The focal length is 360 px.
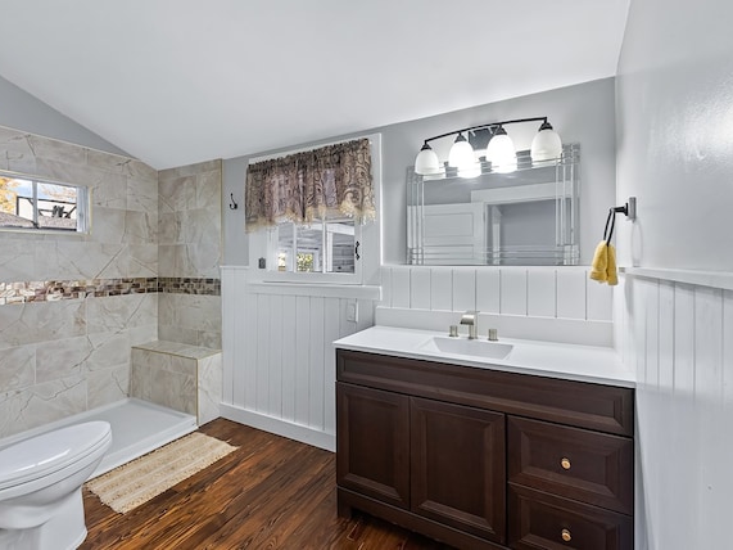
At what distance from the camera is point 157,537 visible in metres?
1.68

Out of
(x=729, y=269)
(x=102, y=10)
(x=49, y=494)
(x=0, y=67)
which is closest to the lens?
(x=729, y=269)

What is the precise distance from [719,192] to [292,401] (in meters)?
2.51

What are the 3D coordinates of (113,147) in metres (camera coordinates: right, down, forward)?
(-2.08, -1.05, 2.99)

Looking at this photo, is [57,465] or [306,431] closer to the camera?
[57,465]

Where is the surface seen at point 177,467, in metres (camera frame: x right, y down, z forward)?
(-1.17, 1.19, 2.24)

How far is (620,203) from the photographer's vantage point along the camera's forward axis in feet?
4.89

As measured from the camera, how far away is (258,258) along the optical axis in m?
2.77

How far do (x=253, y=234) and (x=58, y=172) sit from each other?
1.46 m

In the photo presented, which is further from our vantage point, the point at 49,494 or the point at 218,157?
the point at 218,157

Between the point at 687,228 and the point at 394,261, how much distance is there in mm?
1627

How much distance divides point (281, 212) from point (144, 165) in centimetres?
160

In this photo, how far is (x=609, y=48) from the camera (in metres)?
1.50

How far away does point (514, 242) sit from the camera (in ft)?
6.09

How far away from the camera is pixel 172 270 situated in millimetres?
3255

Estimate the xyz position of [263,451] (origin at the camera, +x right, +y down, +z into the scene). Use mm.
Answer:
(-685, 1184, 2406)

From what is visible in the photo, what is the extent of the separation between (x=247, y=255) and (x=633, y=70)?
2544mm

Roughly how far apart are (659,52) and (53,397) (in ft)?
12.5

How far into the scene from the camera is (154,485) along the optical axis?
2.07 m

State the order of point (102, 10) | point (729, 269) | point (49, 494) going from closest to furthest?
1. point (729, 269)
2. point (49, 494)
3. point (102, 10)

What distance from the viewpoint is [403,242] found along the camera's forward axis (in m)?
2.19

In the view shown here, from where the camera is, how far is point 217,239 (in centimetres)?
297

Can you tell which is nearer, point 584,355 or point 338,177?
point 584,355
